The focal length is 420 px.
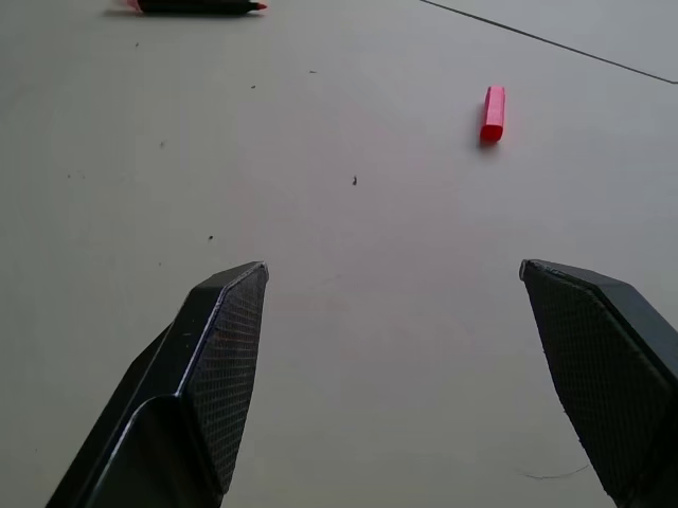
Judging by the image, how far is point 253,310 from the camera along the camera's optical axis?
9.1 cm

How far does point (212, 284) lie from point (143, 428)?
0.029m

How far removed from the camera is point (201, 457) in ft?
0.202

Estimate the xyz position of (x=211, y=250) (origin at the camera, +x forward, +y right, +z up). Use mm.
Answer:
(197, -58, 2)

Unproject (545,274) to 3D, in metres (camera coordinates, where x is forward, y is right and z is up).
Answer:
(0.091, 0.046, -0.004)

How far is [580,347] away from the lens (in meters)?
0.076

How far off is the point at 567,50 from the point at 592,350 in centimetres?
27.6

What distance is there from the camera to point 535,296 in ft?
0.316

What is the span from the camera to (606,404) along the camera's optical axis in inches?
2.68

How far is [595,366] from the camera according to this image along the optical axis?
0.071 meters

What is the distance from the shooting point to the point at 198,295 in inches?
2.88

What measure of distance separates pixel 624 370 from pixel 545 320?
0.091ft

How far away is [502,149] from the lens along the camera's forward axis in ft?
0.749

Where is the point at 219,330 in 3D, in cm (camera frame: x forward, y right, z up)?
(6.9, -1.9, -1.3)

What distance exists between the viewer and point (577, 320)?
0.252 ft

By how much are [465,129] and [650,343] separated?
0.200 m
